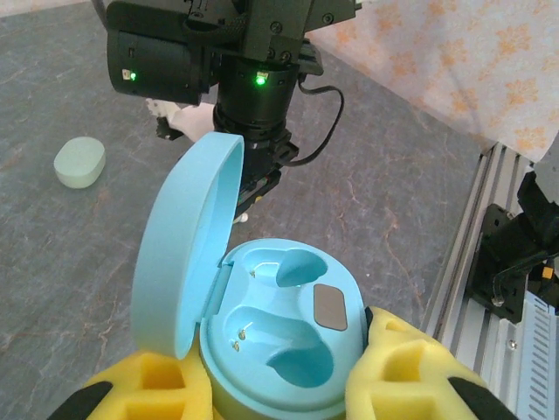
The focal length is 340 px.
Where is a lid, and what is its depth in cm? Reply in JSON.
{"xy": [188, 237], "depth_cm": 5.6}
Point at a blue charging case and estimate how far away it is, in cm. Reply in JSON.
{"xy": [288, 342], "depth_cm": 8.1}
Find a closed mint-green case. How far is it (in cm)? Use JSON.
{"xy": [79, 161], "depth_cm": 35.3}
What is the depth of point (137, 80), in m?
0.23
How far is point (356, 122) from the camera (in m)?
0.59
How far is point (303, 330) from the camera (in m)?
0.08
